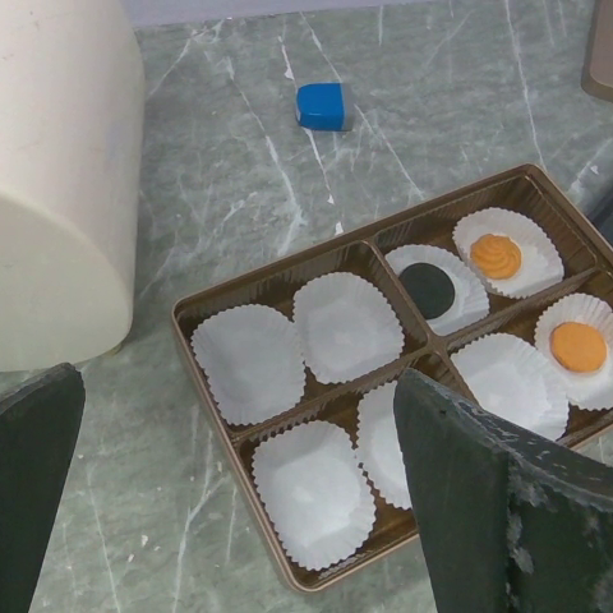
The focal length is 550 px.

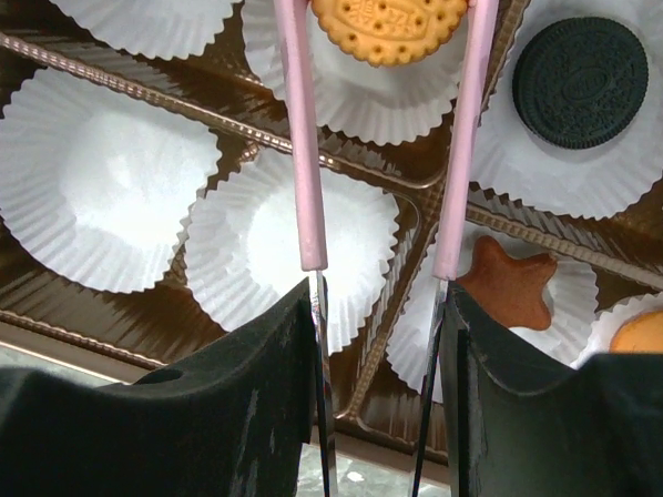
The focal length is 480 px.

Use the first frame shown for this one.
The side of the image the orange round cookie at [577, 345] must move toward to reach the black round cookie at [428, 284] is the left.
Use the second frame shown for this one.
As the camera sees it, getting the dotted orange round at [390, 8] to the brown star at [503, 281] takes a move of 46 millimetres to the right, 85 millimetres down and 63 millimetres forward.
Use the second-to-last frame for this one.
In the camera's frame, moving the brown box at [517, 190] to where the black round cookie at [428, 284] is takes 79 millimetres to the left, 78 millimetres down and 14 millimetres back.
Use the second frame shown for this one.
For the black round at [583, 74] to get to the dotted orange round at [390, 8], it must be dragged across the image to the left.
